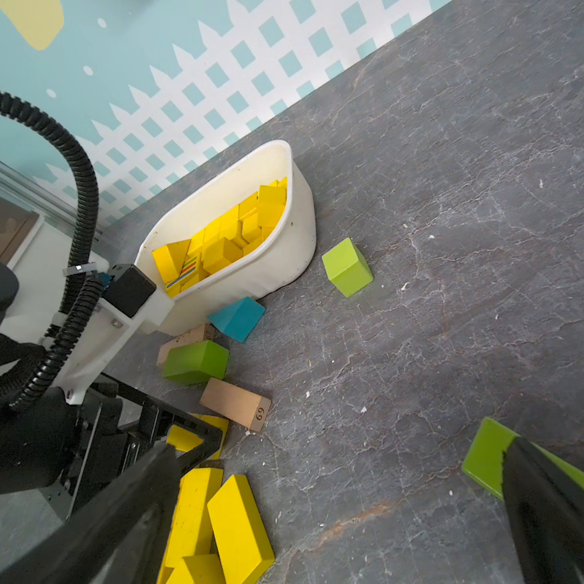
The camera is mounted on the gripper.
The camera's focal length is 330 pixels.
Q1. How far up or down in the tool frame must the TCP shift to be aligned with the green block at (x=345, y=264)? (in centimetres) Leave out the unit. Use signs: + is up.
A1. -2.1

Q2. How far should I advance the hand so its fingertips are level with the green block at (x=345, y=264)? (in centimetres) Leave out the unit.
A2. 18.8

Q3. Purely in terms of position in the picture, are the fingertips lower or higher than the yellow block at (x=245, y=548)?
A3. higher

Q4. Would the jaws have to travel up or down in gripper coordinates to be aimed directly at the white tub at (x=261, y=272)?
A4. down

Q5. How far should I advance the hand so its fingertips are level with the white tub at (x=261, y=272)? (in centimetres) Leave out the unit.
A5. 21.8

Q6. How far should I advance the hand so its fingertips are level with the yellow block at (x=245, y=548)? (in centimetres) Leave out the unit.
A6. 5.9

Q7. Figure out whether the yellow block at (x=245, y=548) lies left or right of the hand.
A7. left

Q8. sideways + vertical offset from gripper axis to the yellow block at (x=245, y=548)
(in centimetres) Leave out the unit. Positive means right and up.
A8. [-6.2, -16.0]

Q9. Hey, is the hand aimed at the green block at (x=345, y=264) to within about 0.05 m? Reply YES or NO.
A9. YES

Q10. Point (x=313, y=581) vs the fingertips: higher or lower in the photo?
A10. lower

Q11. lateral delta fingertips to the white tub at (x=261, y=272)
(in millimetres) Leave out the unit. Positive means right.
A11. -73

